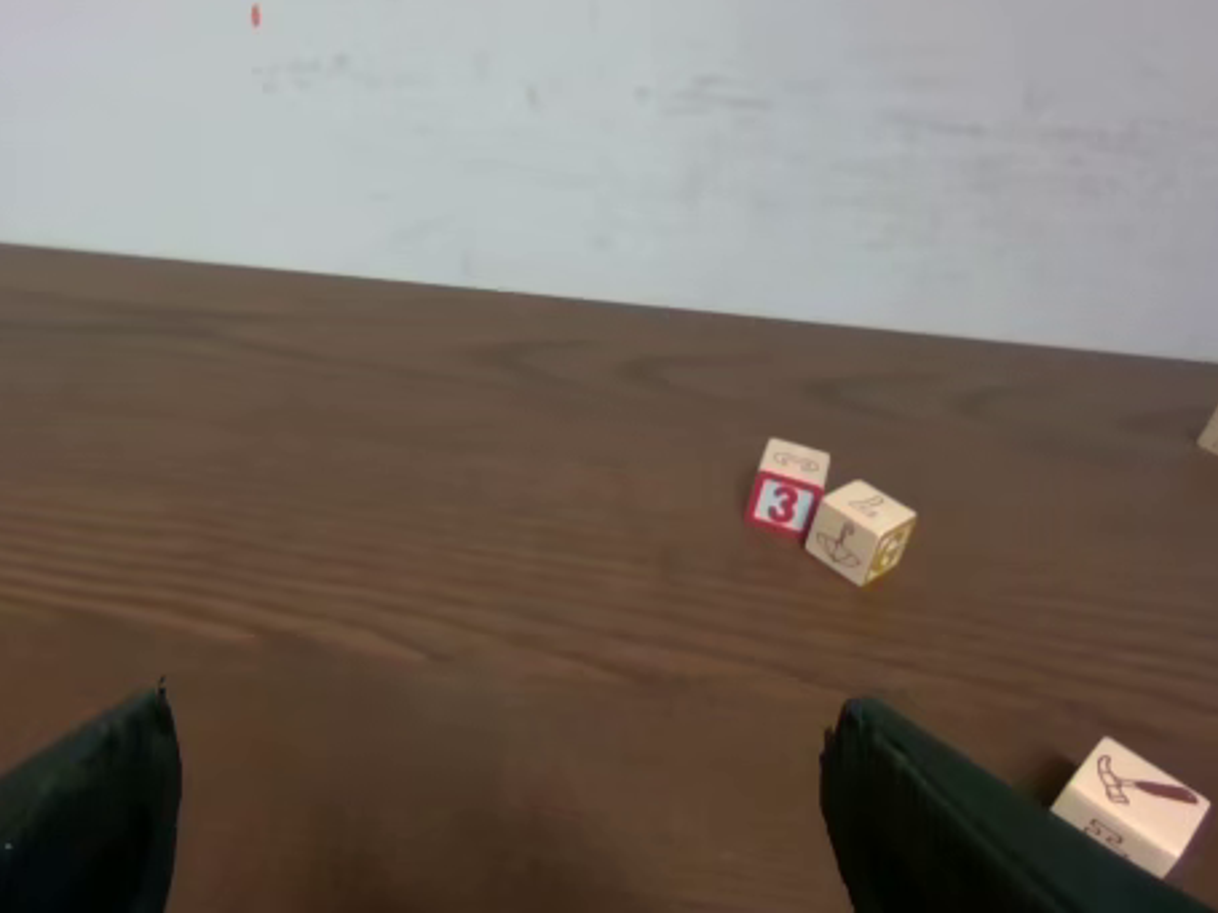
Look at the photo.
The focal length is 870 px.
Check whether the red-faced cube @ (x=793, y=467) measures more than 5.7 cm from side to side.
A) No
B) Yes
A
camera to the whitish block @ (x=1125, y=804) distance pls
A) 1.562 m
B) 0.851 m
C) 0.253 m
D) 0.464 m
C
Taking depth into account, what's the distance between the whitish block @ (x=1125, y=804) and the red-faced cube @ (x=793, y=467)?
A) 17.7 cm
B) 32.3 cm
A
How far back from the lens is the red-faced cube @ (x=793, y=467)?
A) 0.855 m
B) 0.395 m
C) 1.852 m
B
